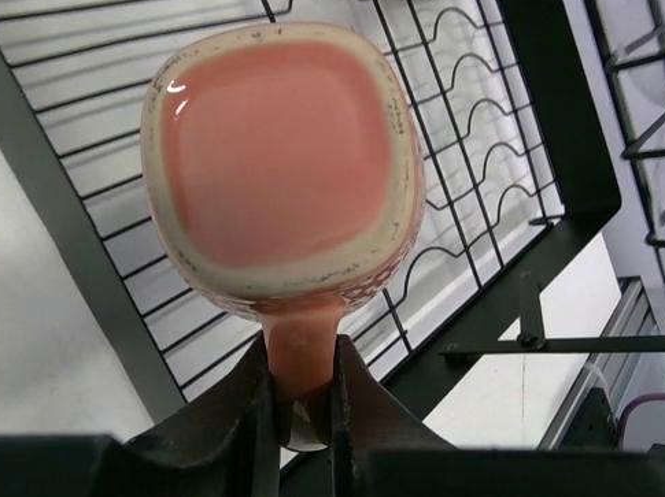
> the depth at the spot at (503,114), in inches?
The camera is 17.2 in from the spot at (503,114).
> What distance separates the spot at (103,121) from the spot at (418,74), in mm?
Somewhere around 218 mm.
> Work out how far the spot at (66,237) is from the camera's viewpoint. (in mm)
Roughly 199 mm.
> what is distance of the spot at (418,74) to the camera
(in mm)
The camera is 370 mm from the spot at (418,74).
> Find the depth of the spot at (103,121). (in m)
Close to 0.233 m.
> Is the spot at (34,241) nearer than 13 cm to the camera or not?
no
